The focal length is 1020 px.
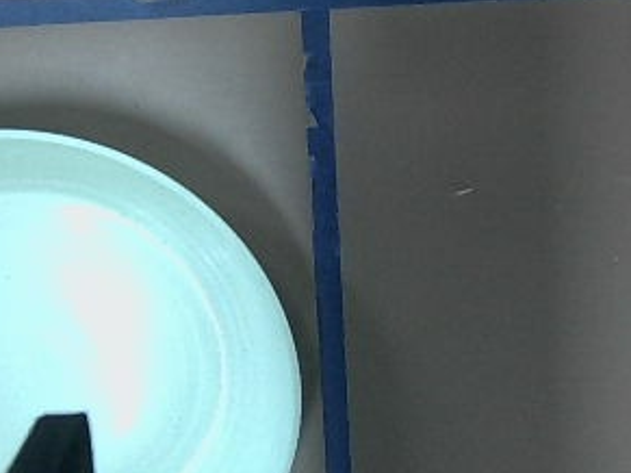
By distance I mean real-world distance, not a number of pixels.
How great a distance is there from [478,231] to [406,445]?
9.2cm

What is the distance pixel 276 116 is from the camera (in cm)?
35.9

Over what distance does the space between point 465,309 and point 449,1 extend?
0.12m

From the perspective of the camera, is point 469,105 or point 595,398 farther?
point 595,398

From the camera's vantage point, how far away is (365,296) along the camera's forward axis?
14.98 inches

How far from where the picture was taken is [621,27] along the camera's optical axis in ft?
1.14

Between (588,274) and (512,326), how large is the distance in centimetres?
3.4

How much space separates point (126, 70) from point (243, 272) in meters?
0.08

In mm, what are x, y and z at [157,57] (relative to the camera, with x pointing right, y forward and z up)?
(-55, 353, 63)

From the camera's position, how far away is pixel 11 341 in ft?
1.25

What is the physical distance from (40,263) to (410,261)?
0.14 meters

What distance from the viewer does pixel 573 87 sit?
354mm

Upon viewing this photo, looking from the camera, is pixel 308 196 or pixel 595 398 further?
pixel 595 398

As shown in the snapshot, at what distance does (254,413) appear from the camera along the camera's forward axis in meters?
0.38

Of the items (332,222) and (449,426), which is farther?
(449,426)

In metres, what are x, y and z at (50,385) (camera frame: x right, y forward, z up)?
(-0.100, 0.387, -0.056)

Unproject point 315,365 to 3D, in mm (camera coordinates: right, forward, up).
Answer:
(0, 389, -49)

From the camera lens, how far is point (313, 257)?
0.38 metres

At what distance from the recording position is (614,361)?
0.39m

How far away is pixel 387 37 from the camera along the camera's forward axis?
13.76 inches

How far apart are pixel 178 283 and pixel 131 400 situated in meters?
0.05
